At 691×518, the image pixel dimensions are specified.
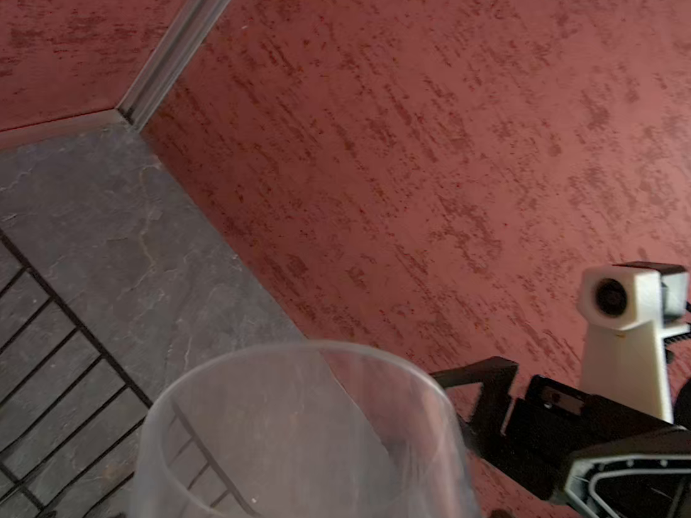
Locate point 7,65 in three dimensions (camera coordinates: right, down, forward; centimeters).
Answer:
(-32.1, -17.0, 38.5)

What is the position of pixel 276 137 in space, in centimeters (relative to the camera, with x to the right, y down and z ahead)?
(-10.5, -16.5, 63.8)

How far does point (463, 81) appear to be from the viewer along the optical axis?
0.56 metres

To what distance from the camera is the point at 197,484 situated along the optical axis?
0.07 metres

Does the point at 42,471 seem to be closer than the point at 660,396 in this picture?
No

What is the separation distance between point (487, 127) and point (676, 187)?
231 millimetres

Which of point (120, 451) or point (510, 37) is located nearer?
point (120, 451)

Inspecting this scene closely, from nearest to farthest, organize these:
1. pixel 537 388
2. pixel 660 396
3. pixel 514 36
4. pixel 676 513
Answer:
pixel 676 513 → pixel 660 396 → pixel 537 388 → pixel 514 36

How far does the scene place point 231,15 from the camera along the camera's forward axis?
587 millimetres

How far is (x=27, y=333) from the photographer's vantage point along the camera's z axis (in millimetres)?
348

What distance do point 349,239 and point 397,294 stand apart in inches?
4.50

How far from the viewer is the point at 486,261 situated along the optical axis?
645mm

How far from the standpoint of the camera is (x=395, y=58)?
1.870ft

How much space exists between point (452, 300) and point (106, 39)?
56.6cm

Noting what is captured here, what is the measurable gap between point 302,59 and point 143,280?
0.34m

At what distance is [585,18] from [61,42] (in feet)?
1.84

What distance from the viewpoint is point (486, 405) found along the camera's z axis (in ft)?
0.97

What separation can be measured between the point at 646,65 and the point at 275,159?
1.509 feet

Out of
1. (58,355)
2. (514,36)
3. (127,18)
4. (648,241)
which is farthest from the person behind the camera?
(648,241)

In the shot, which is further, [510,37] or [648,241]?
[648,241]

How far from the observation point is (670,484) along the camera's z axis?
0.20 metres

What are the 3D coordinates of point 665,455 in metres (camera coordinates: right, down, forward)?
(0.139, 0.081, 0.194)

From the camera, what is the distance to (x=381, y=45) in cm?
56.8
